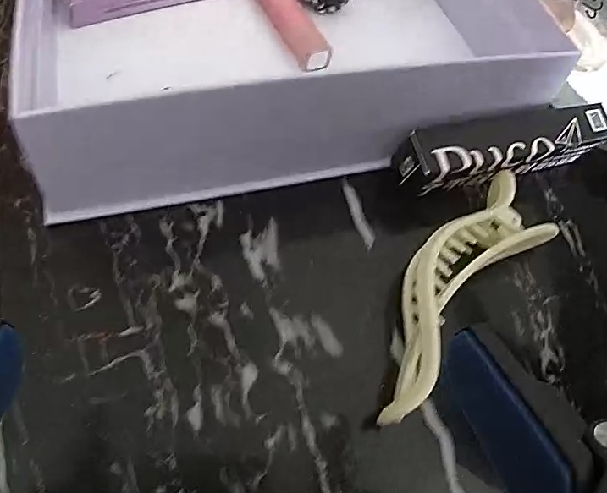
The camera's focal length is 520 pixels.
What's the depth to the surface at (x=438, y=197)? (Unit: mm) 212mm
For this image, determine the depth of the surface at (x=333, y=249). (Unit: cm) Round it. 19cm
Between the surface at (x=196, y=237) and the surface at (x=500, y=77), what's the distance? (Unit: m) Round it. 0.13m
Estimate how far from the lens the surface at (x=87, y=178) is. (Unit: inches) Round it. 6in
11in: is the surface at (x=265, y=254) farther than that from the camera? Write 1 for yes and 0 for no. 0
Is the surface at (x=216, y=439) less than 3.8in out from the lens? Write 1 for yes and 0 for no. 0
